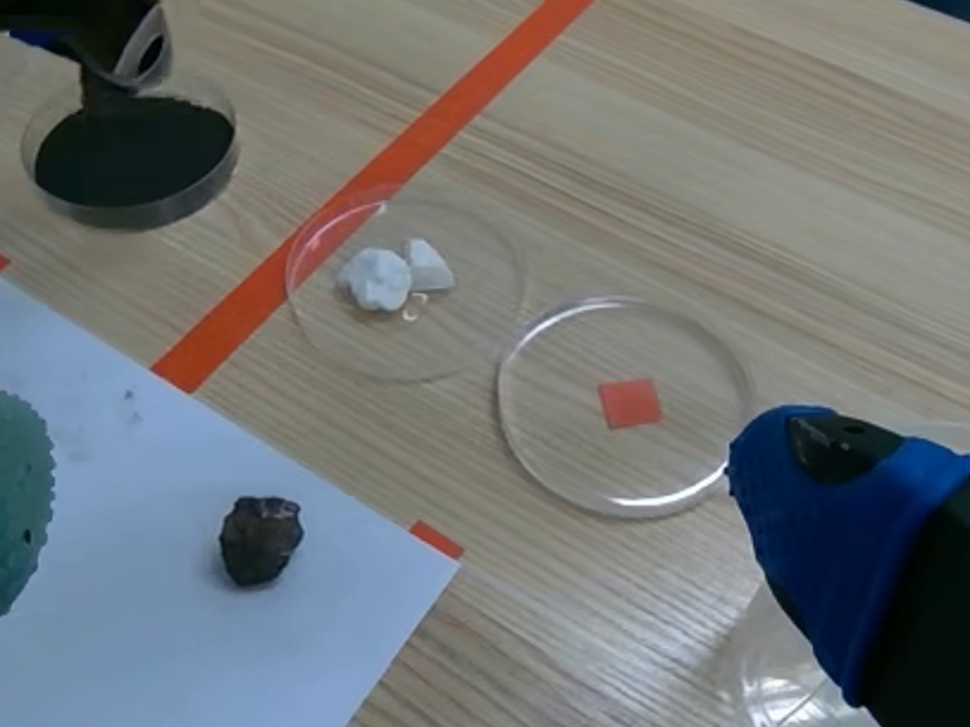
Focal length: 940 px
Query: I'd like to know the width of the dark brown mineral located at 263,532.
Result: ~2.5 centimeters
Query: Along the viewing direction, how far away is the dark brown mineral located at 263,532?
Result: ~28.9 centimeters
